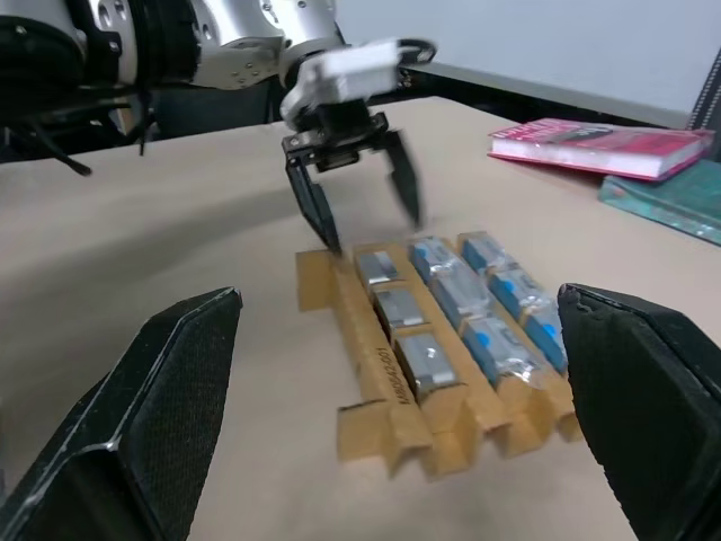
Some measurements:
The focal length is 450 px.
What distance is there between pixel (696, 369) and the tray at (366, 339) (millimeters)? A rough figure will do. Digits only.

219

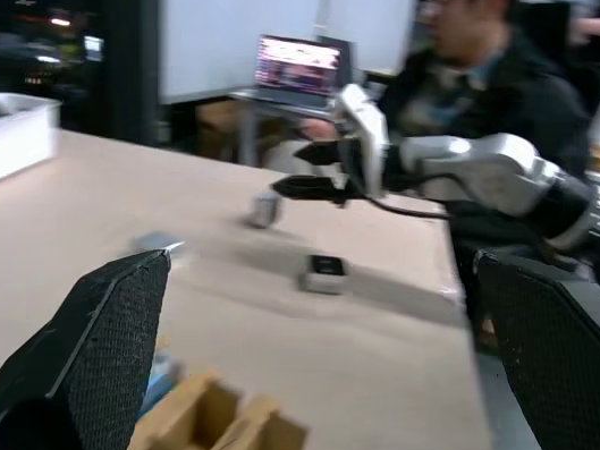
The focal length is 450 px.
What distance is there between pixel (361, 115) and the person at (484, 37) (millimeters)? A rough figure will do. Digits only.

690

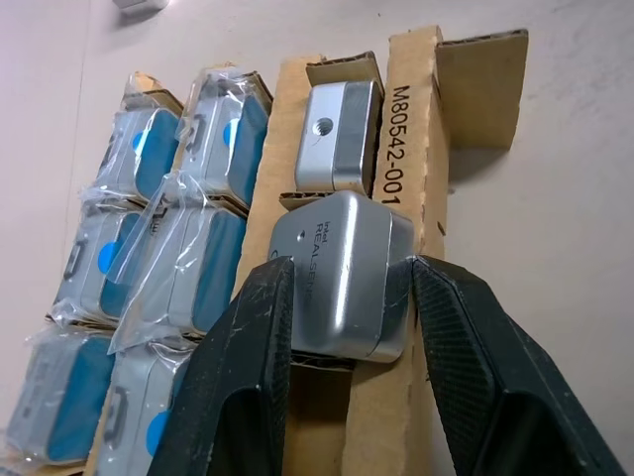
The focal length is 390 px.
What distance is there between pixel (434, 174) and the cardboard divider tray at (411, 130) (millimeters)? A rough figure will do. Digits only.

15

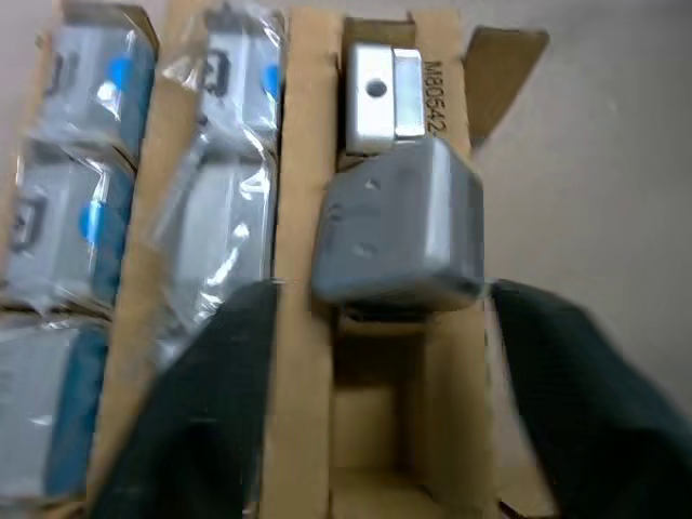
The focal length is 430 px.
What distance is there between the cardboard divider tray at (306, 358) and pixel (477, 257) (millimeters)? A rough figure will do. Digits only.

49

